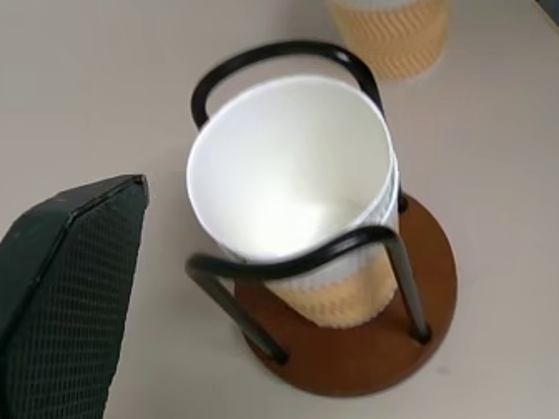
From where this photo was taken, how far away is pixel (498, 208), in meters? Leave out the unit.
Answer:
0.312
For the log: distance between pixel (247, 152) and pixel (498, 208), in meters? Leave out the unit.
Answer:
0.133
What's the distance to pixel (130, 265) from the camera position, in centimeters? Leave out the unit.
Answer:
9.8
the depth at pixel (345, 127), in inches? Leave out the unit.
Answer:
9.6
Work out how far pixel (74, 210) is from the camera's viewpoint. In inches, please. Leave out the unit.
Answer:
3.1
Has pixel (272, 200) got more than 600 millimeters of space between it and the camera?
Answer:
No
